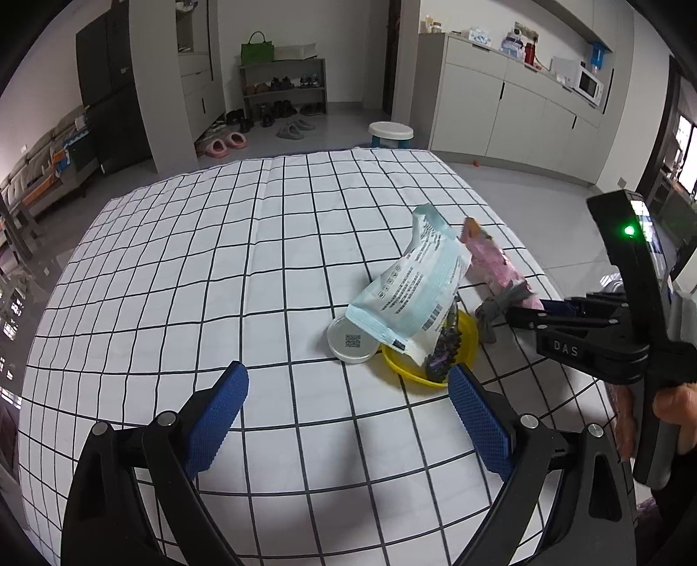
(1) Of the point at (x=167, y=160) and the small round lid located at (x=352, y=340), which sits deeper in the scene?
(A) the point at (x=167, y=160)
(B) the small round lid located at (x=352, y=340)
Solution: A
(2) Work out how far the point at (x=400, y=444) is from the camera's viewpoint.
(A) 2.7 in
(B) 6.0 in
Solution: B
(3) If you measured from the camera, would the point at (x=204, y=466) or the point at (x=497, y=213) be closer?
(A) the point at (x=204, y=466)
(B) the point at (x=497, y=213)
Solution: A
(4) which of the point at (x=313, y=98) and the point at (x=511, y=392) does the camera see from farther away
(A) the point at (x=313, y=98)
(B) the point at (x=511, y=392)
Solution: A
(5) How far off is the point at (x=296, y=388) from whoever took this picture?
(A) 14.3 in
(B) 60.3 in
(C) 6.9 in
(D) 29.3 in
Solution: C
